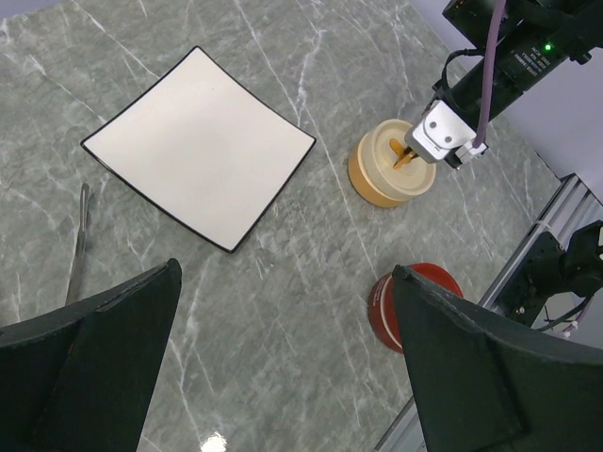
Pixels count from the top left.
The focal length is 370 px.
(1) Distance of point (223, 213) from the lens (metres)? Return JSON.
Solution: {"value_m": 0.457}
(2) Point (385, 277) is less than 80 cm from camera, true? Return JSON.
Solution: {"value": true}
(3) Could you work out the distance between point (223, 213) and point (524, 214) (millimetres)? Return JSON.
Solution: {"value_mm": 552}
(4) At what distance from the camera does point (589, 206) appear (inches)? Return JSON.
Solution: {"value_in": 29.5}
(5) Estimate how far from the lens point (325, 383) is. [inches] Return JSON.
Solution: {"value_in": 17.9}
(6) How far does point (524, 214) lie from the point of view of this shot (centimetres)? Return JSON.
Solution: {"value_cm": 67.4}
